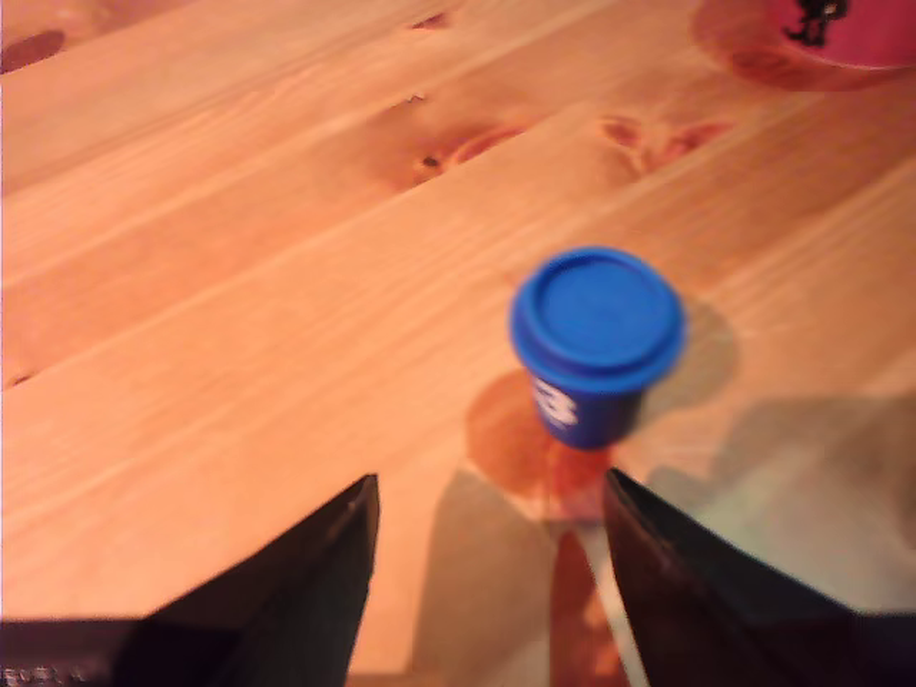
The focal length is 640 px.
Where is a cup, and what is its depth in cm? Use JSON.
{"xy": [596, 322], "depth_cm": 13.4}
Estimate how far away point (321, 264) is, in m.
0.21
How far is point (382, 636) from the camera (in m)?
0.14
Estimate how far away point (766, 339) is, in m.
0.18
